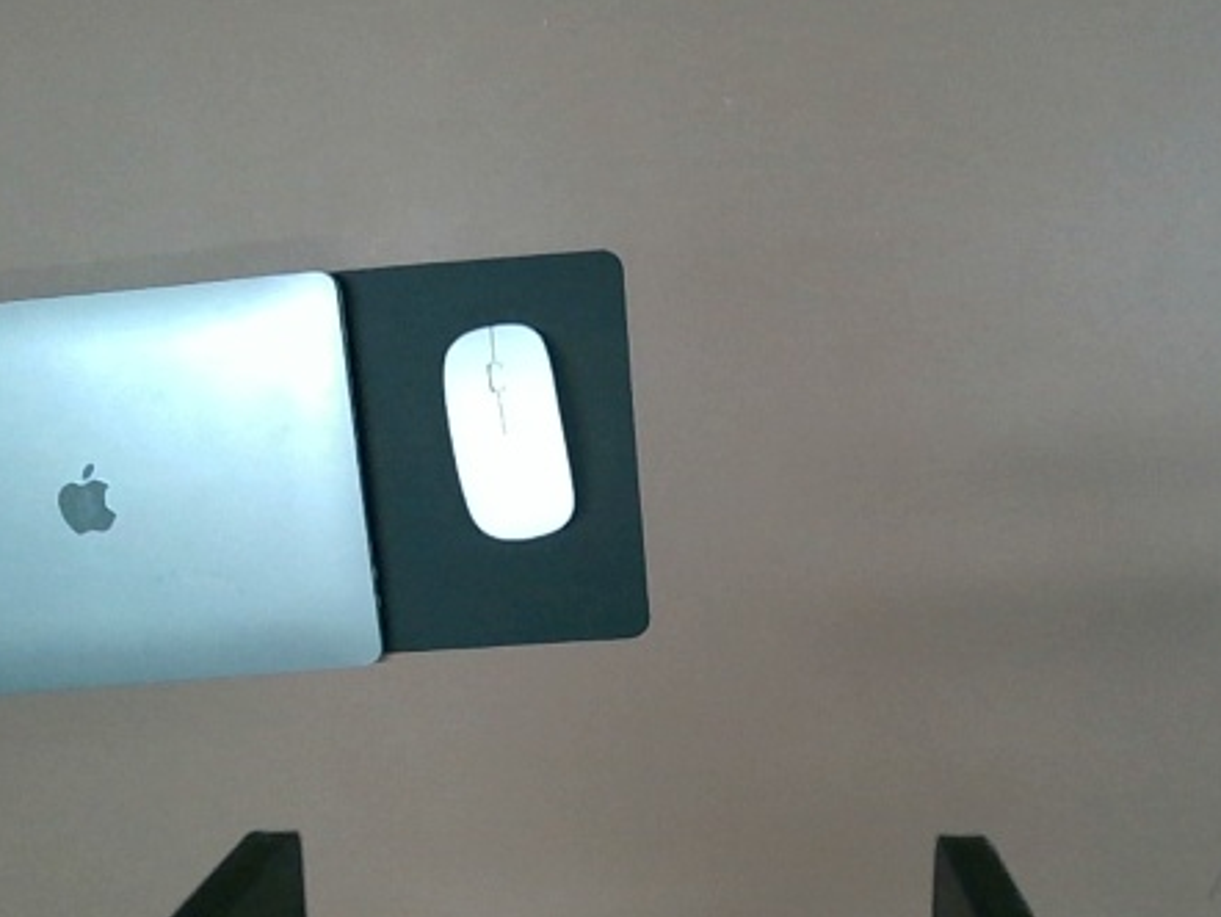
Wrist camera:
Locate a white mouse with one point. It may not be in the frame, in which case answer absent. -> <512, 429>
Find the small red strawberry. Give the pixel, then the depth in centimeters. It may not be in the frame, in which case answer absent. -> absent
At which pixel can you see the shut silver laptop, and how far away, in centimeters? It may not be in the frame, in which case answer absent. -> <84, 487>, 57.2 cm
